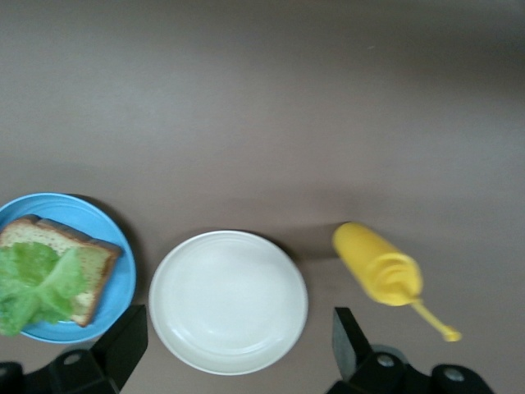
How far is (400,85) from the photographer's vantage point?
0.384 metres

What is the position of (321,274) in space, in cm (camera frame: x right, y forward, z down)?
(7.5, 42.1, 10.1)

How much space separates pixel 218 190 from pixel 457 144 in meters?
0.306

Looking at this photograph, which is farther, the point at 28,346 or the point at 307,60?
the point at 28,346

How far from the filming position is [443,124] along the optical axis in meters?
0.390

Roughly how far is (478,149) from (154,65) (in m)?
0.414

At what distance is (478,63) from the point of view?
0.380 metres

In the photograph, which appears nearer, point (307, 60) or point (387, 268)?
point (387, 268)

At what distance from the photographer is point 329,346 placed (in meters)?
0.439

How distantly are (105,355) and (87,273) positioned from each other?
333mm

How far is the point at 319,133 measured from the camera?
0.394 meters

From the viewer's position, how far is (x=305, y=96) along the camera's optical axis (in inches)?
15.24

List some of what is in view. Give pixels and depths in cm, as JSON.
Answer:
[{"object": "yellow squeeze bottle", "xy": [379, 268], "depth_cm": 28.3}]

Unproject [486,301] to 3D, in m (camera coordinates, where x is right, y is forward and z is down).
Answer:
(0.300, 0.423, 0.139)

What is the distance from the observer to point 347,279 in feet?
1.386

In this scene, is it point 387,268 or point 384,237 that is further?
point 384,237

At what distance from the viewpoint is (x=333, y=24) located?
0.374 metres

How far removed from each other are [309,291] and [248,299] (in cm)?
8.3
